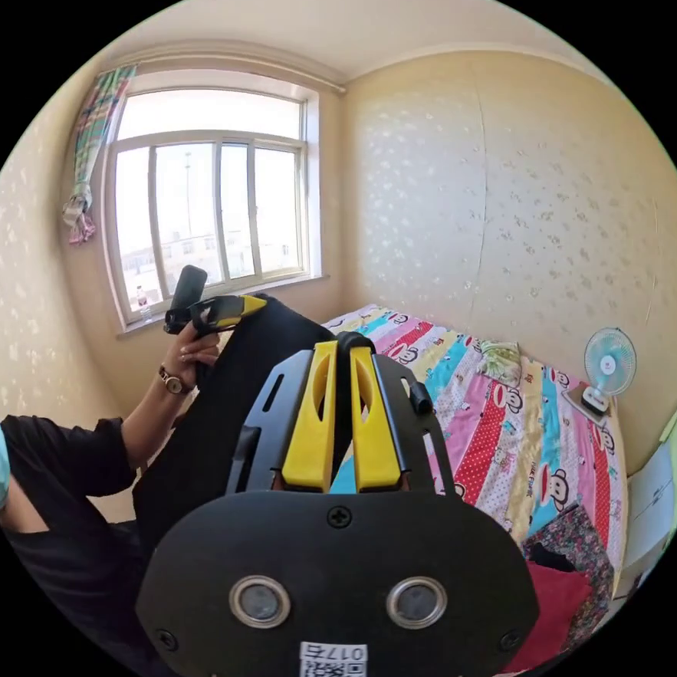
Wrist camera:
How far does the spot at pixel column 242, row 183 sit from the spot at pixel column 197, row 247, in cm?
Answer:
Looks like 57.5 cm.
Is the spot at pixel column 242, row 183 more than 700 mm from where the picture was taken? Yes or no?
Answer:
Yes.
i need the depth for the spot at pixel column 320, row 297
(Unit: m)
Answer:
1.871 m, roughly.
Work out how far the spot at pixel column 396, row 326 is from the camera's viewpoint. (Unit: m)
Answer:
The camera is 1.444 m from the spot at pixel column 396, row 326.
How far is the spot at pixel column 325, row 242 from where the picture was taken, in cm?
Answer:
Depth: 174.9 cm.
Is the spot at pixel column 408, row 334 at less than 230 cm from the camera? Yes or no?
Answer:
Yes.
